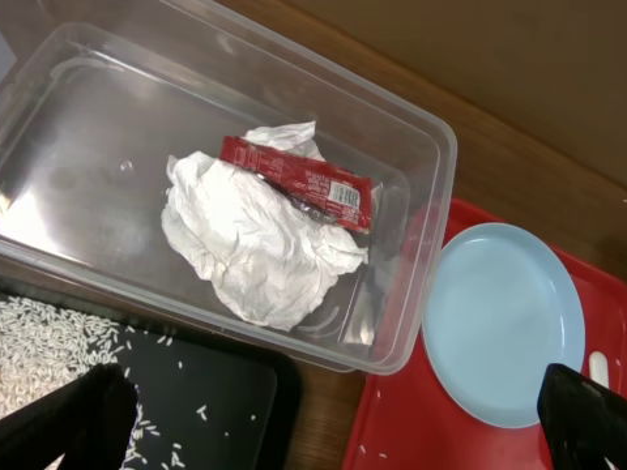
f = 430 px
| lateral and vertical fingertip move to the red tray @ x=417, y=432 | 6.7 centimetres right and 23.2 centimetres down |
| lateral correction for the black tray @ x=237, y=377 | left |
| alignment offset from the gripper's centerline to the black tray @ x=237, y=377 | 7.5 centimetres left and 16.2 centimetres down |
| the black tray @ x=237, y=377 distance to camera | 31.6 centimetres |
